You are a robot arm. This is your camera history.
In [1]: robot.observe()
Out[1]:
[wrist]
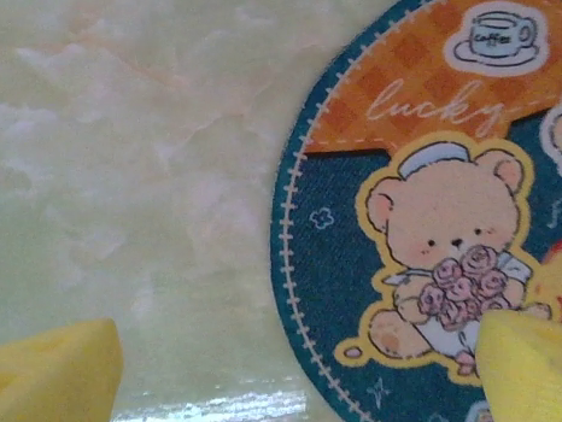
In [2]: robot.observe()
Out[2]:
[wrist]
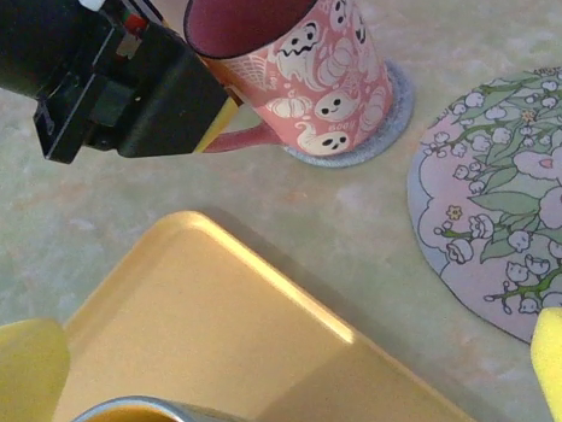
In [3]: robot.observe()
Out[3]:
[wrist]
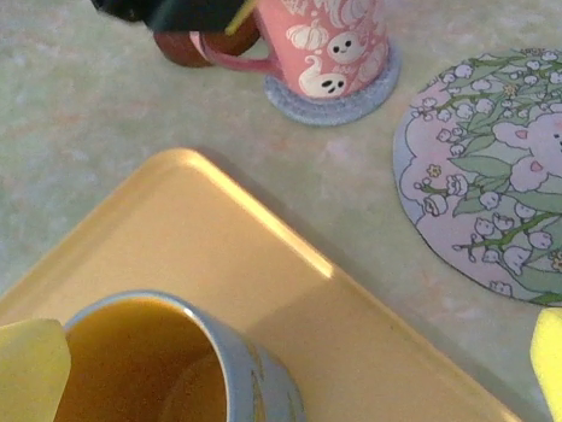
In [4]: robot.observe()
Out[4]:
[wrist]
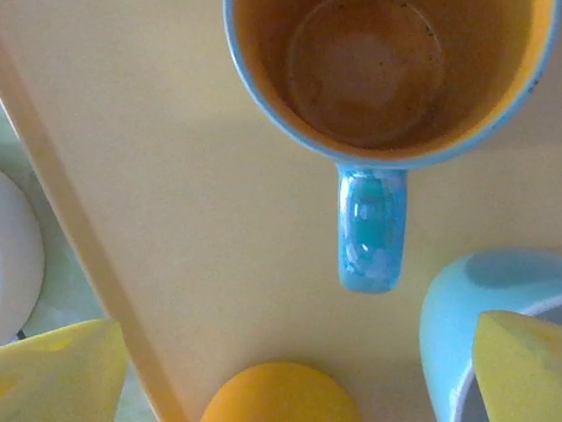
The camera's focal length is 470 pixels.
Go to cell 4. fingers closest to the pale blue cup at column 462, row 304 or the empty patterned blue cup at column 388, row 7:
pale blue cup
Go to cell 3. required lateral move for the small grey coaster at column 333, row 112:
right
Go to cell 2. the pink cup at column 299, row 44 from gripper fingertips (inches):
6
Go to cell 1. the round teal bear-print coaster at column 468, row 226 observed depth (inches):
6
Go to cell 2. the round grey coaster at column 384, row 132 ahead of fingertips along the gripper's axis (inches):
9
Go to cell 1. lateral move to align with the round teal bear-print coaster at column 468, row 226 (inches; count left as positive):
-2
